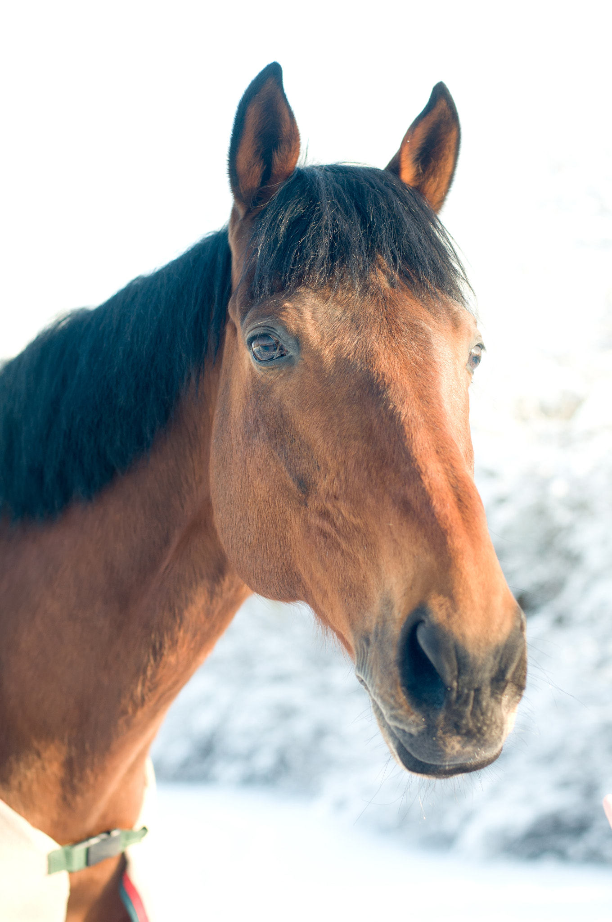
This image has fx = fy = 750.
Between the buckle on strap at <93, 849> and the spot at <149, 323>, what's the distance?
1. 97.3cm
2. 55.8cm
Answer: 2
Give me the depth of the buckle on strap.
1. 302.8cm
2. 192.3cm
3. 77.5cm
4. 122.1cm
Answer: 3
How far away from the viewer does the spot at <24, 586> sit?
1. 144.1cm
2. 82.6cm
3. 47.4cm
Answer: 2
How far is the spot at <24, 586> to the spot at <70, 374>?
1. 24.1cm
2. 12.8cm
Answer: 1
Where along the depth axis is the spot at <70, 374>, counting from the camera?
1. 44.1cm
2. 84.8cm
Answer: 2
